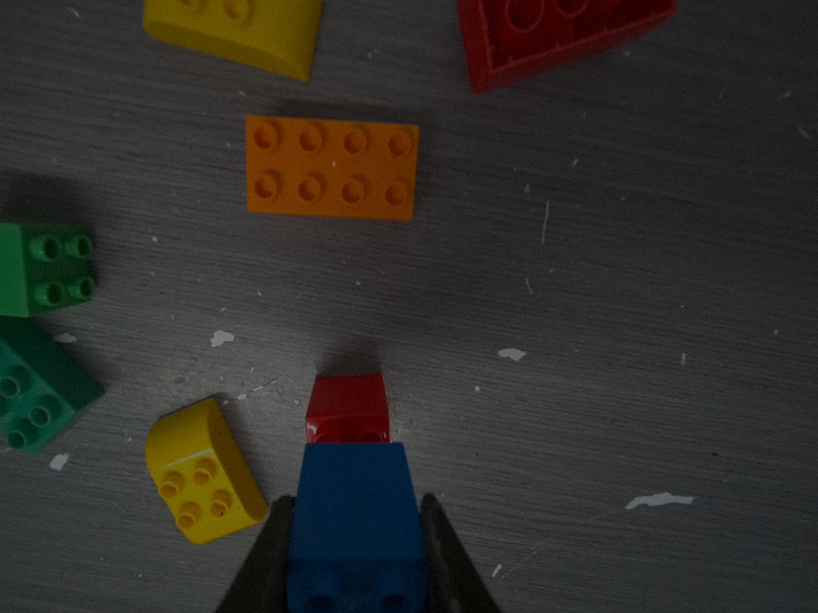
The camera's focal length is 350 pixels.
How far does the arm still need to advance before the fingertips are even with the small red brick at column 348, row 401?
0.046 meters

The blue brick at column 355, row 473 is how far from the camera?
0.095 meters

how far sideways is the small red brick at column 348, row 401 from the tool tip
left by 0.006 meters

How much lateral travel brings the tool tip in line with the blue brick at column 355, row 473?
left by 0.002 meters

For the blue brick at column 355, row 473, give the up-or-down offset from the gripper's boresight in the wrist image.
up by 0.009 meters

